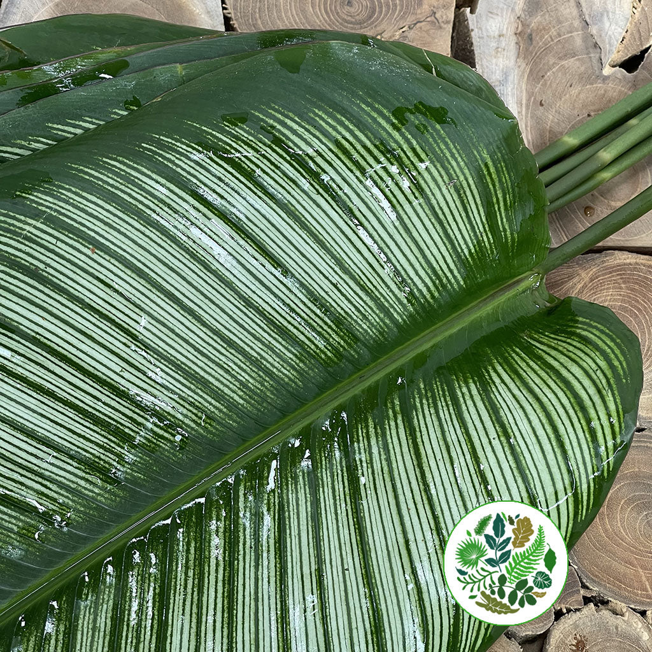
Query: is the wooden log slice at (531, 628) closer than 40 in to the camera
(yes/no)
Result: Yes.
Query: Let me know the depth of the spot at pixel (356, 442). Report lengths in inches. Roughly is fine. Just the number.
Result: 12
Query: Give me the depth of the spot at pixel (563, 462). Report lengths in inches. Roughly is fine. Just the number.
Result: 13
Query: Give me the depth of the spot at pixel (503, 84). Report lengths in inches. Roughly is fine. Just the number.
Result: 17
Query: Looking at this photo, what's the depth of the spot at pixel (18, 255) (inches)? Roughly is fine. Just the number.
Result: 11
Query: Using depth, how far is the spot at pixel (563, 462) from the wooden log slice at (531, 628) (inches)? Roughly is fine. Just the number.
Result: 5
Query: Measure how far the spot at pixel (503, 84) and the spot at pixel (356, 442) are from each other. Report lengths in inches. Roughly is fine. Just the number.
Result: 9
